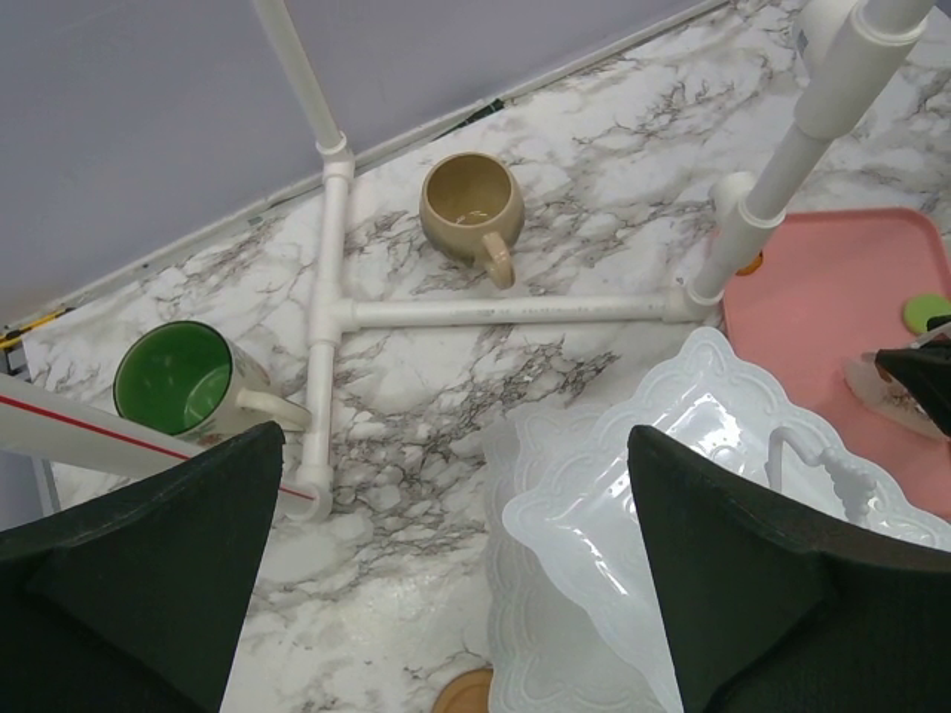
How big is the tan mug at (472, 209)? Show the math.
True size ≈ 10.6 cm
Opposite edges: (464, 263), (481, 153)
Size in the image = √((481 − 464)² + (263 − 153)²) = 111 px
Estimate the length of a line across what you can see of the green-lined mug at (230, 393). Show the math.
True size ≈ 16.2 cm
Opposite edges: (124, 358), (310, 420)
Size in the image = √((310 − 124)² + (420 − 358)²) = 196 px
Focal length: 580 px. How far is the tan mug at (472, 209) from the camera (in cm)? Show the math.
Distance from the camera = focal length × true size ÷ size in the image = 580 × 10.6 ÷ 111 = 55.4 cm
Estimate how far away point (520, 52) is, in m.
0.664
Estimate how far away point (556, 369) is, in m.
0.568
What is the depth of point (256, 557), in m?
0.133
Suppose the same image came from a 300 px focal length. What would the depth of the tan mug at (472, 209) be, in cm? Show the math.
Distance from the camera = focal length × true size ÷ size in the image = 300 × 10.6 ÷ 111 = 28.6 cm
